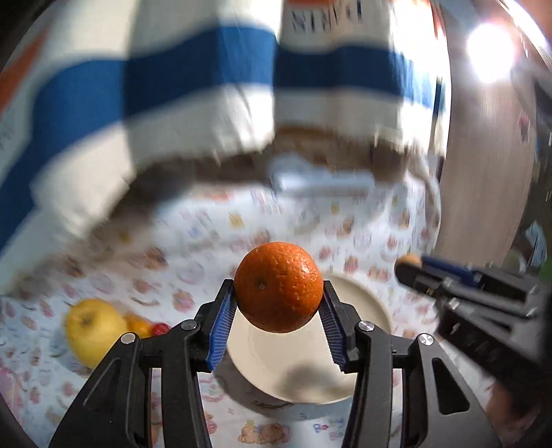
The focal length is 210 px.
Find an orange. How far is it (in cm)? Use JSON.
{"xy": [278, 283], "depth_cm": 9.5}
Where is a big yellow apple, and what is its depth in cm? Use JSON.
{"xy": [104, 322], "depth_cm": 15.0}
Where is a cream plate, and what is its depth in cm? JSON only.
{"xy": [292, 366], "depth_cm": 19.0}
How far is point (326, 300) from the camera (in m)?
0.10
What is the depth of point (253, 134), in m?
0.16
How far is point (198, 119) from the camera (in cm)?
13.7
